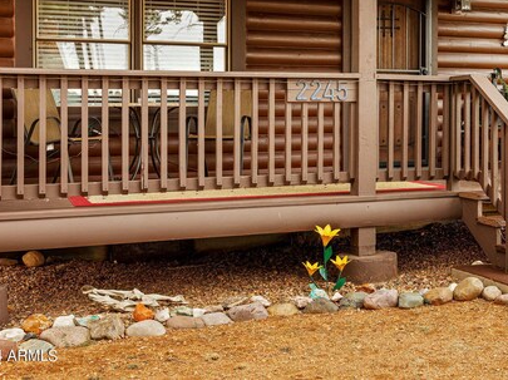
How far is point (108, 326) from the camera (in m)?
4.902
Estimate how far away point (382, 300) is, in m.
5.625
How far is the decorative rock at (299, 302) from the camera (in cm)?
562.5
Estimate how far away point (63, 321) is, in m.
4.971
